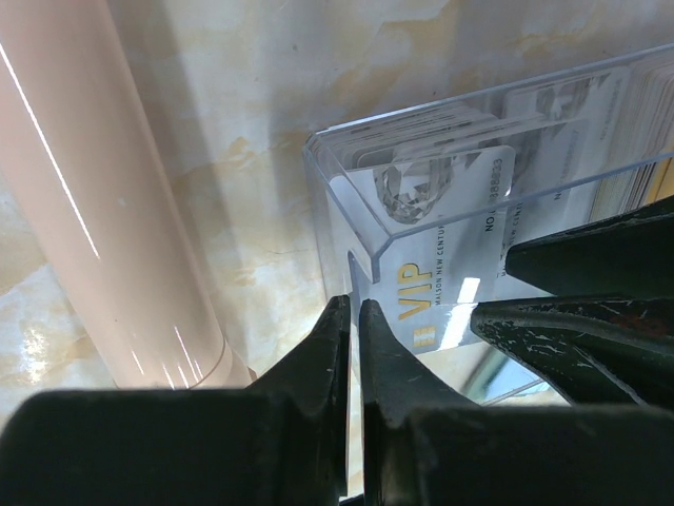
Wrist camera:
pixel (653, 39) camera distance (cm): 17.1
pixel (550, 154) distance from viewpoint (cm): 14.1
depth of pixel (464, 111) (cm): 14.7
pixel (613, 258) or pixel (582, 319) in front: pixel (582, 319)
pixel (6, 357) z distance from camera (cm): 15.8
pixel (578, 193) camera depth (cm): 15.6
